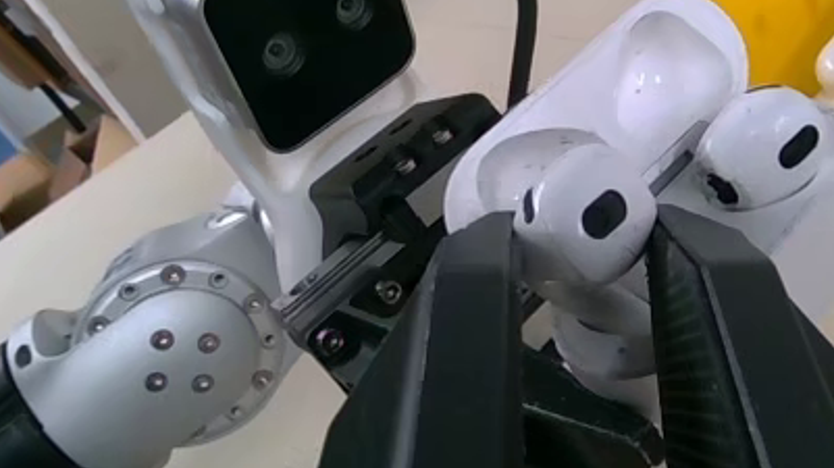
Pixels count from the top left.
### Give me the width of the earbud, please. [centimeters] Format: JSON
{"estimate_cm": 1.7}

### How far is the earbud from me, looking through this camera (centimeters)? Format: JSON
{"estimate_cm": 9.8}

